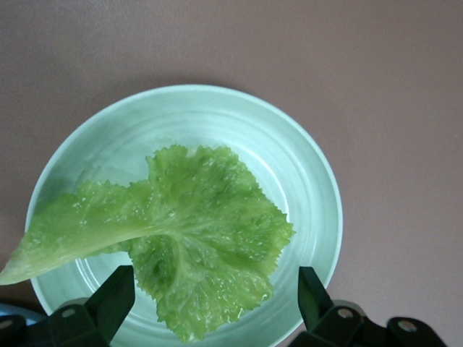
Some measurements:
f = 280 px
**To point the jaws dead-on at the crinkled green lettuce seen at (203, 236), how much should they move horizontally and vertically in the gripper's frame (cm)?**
Move 1.0 cm left and 2.1 cm up.

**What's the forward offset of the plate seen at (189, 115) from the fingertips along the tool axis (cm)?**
Estimated 1.7 cm.

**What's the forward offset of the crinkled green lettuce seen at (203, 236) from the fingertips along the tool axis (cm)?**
Estimated 2.3 cm.

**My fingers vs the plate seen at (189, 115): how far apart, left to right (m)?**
Roughly 0.017 m left.

